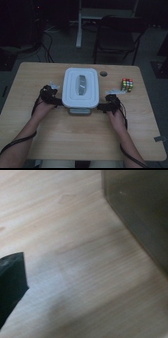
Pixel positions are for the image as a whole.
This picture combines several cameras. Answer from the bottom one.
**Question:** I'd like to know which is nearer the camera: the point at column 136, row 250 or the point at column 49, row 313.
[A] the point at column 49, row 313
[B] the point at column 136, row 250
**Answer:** [A]

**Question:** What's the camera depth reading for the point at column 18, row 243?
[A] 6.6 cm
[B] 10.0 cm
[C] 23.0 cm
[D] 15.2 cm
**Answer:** [D]

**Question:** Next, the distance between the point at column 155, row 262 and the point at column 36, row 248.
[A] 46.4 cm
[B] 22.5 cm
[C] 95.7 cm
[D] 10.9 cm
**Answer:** [D]

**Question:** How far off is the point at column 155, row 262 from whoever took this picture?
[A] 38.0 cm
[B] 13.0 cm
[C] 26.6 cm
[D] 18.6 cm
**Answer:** [B]

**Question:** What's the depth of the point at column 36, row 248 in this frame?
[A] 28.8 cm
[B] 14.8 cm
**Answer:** [B]

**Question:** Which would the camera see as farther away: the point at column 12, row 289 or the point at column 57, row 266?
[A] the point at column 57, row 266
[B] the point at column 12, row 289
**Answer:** [A]

